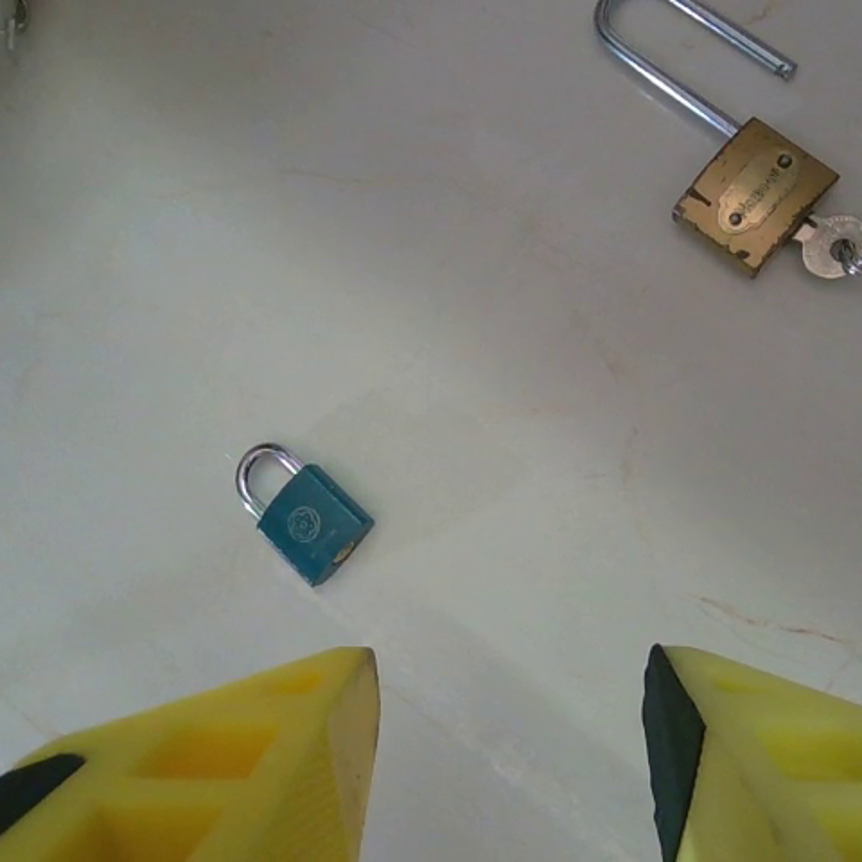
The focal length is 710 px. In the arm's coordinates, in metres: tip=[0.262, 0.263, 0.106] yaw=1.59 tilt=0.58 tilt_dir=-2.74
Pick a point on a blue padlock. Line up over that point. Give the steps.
Blue padlock: at (315, 525)
Going straight down, the gripper lands at: (595, 583)
Offset right in the image ≈ -0.076 m
Offset up in the image ≈ 0.014 m
Image right, in the arm's axes = (cos(yaw), sin(yaw)) = (cos(1.59), sin(1.59)) = (-0.019, 1.000)
Image up, in the arm's axes = (-sin(yaw), cos(yaw)) = (-1.000, -0.019)
Move = offset right × image right + offset up × image up = -0.076 × (-0.019, 1.000) + 0.014 × (-1.000, -0.019) = (-0.013, -0.076) m
Goal = tip + move = (0.262, 0.263) + (-0.013, -0.076) = (0.249, 0.187) m
Distance to move = √((-0.013)² + (-0.076)²) = 0.077 m
Lined up before moving (within 0.02 m)? 0.077 ≥ 0.02, so no
